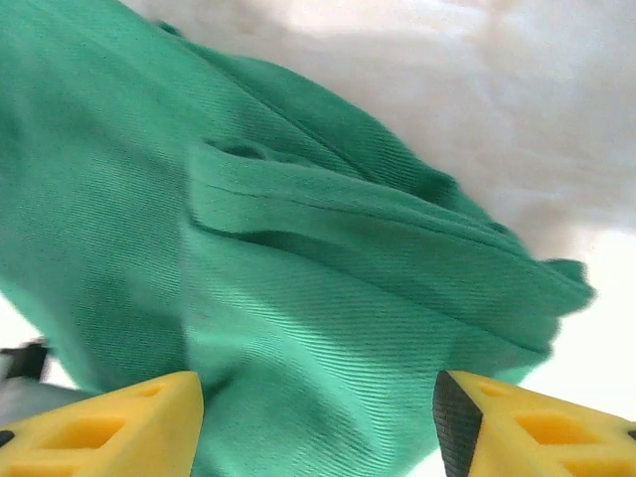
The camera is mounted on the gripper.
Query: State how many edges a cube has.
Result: A cube has 12 edges.
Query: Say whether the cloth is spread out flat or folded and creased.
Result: folded and creased
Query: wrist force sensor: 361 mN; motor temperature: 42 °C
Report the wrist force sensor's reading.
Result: The wrist force sensor reads 361 mN.
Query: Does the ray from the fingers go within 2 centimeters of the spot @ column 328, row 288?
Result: yes
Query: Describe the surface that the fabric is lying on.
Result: a pale, whitish surface
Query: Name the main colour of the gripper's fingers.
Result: yellow
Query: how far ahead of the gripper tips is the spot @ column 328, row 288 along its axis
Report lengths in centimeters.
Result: 3.1
